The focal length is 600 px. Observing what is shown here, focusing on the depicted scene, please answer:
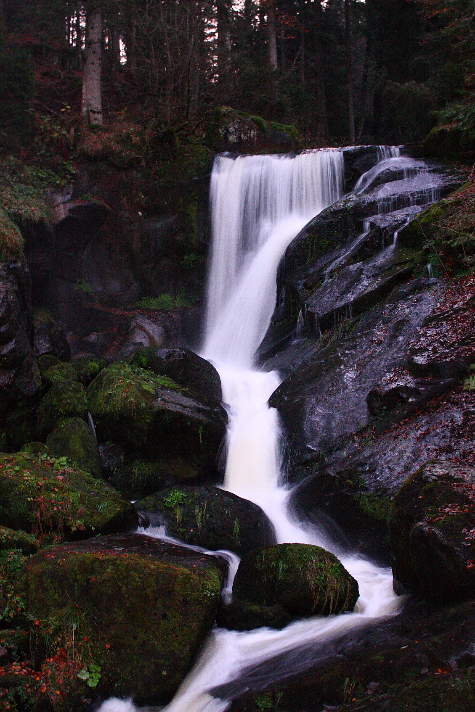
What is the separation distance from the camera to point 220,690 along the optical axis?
17.1 ft

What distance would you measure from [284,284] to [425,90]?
9844mm

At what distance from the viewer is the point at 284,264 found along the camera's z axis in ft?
43.7

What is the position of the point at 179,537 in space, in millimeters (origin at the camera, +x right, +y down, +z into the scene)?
(-745, 2332, 7716)

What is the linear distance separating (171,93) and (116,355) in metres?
8.06

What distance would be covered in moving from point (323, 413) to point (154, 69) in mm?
12259

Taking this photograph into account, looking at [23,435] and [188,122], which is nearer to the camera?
[23,435]

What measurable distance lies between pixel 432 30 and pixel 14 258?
20.6m

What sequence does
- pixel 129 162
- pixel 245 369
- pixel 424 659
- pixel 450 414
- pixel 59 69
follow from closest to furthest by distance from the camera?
pixel 424 659 → pixel 450 414 → pixel 245 369 → pixel 129 162 → pixel 59 69

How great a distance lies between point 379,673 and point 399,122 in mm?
21702

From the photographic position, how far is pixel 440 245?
10.1 meters

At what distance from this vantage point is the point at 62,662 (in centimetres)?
512

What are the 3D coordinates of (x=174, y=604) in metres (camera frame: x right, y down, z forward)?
(-0.57, 2.24, 5.40)

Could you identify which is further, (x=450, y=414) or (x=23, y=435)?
(x=23, y=435)

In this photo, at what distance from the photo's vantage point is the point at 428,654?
4395mm

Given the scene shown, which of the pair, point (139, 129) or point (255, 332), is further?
point (139, 129)

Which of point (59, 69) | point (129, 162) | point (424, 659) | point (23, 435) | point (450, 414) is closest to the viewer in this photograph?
point (424, 659)

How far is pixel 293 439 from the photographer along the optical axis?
928 cm

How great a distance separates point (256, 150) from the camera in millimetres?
17438

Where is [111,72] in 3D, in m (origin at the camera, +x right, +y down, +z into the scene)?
(-4.30, -9.68, 20.79)

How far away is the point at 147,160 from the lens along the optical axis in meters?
16.2

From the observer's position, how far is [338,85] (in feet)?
93.3

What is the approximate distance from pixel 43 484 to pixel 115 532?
3.43 feet
